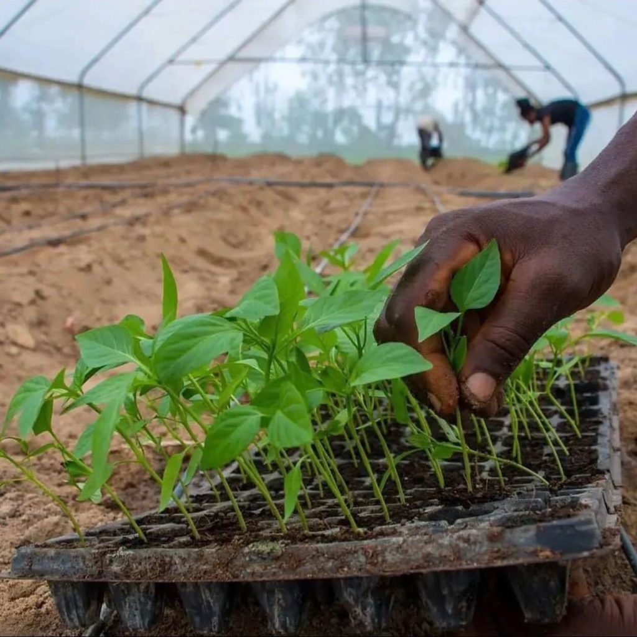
Q1. How far would I have to move to get from the thin green stem at (366, 462) to the green seedling leaf at (101, 451) in a straight line?
A1. The distance separating the thin green stem at (366, 462) and the green seedling leaf at (101, 451) is roughly 6.5 in.

Q2. I need the length of the green seedling leaf at (101, 451).
A2. The maximum extent of the green seedling leaf at (101, 451) is roughly 1.8 in.

Q3. the thin green stem at (366, 462) vs the green seedling leaf at (101, 451), which is further away
A3. Measured from the camera, the farther of the thin green stem at (366, 462) and the green seedling leaf at (101, 451) is the thin green stem.

